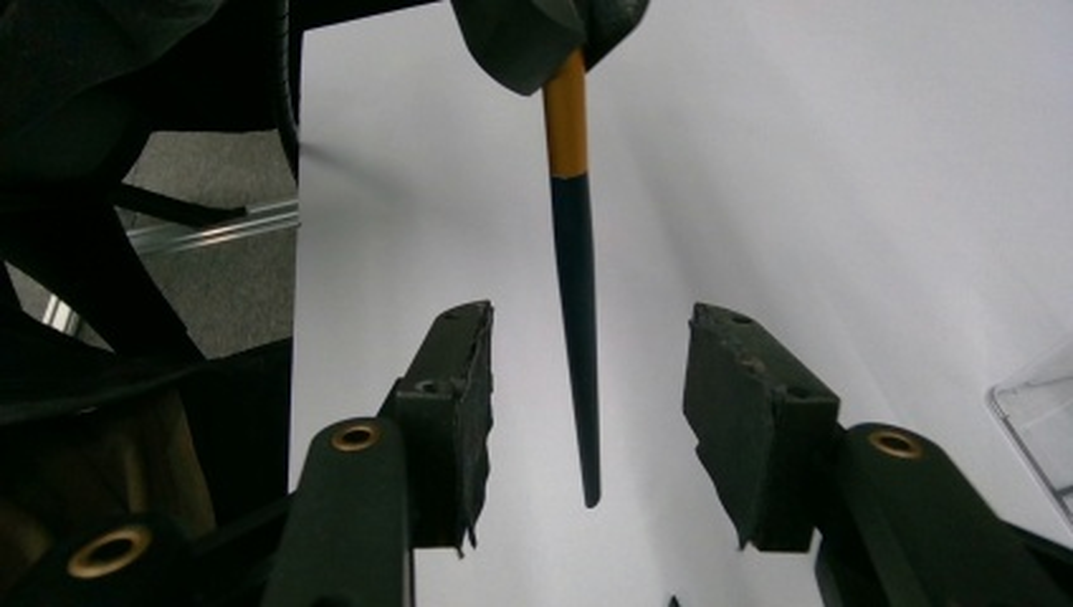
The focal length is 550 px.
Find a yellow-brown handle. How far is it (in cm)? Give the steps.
Position in the image: (565, 89)
Endpoints: (565, 61), (565, 178)
Apparent span = 178 - 61 = 117 px
Real span ~ 1.9 cm
Depth = focal length * real span / apparent span = 550 * 1.9 / 117 = 8.9 cm
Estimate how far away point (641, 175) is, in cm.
31.1
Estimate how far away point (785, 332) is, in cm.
24.9
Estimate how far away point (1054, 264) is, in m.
0.252
